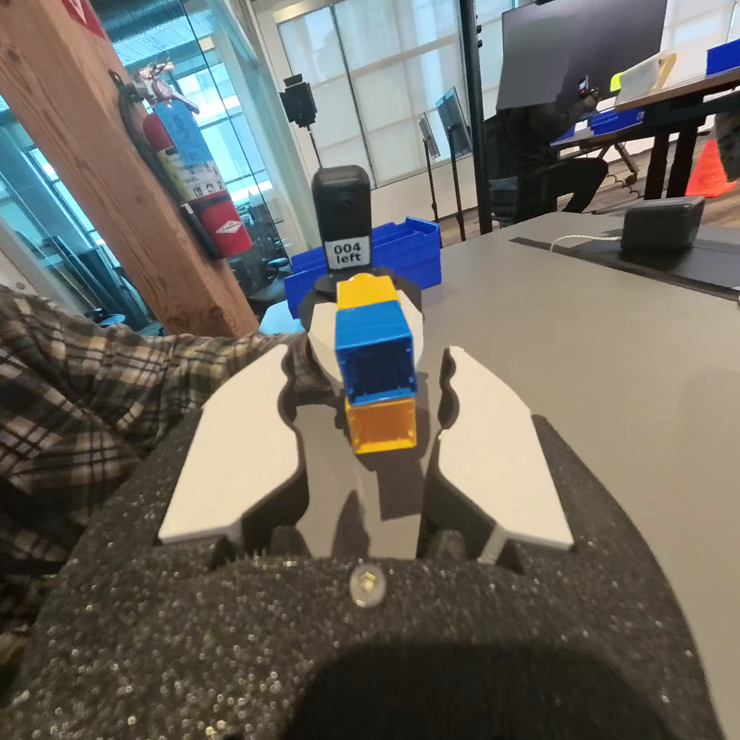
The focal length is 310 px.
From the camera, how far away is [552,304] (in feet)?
1.330

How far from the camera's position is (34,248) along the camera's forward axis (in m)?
3.512

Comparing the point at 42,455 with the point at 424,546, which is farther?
the point at 42,455

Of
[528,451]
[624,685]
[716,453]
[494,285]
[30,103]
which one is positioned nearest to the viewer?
[624,685]

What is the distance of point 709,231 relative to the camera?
1.463 ft

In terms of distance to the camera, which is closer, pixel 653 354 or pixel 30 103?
pixel 653 354

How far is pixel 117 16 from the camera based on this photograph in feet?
9.533

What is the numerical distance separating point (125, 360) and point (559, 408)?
0.482m

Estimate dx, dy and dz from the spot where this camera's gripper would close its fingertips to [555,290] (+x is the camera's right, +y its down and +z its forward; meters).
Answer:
(0.261, -0.103, 0.291)

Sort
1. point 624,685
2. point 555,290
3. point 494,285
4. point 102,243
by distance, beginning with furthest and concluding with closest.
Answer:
point 102,243
point 494,285
point 555,290
point 624,685

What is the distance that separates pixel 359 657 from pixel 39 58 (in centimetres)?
97.4

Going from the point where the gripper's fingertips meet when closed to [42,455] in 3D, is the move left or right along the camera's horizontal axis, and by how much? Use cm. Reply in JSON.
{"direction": "left", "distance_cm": 30.6}

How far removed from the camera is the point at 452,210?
4982mm

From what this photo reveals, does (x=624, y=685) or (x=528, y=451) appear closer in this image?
(x=624, y=685)

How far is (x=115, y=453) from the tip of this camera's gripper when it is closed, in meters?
0.359

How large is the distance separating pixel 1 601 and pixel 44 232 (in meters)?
5.168

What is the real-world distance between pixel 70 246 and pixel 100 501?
16.966 feet

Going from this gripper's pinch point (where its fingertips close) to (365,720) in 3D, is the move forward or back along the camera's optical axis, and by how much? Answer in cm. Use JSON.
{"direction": "back", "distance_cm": 10.7}

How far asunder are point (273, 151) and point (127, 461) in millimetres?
4859

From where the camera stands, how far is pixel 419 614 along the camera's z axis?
0.046m

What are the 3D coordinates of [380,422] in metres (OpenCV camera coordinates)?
(0.006, 0.028, 0.163)

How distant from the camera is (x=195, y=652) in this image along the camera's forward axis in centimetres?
4.2

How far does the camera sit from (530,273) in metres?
0.508

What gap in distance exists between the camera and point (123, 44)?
3.120m

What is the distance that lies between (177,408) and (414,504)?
33.6 cm

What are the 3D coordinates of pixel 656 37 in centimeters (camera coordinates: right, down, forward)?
(295.7, -343.4, 320.4)

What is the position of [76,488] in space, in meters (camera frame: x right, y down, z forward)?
(-0.284, 0.115, 0.300)
